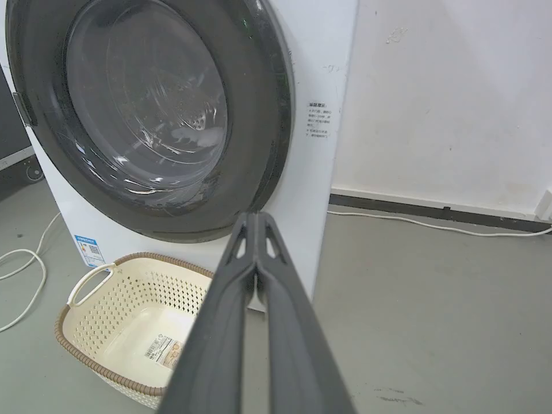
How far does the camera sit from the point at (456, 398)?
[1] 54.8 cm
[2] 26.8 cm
[1] 54.8 cm
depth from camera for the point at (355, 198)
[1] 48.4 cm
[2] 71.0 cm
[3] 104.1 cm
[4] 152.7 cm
[3] 104.1 cm
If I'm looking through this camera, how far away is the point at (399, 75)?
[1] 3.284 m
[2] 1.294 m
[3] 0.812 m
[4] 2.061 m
[3] 0.812 m
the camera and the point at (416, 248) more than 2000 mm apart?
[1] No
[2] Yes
[1] No
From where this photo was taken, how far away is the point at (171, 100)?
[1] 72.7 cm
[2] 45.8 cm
[2] 45.8 cm
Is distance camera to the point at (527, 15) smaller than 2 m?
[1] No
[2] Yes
[2] Yes
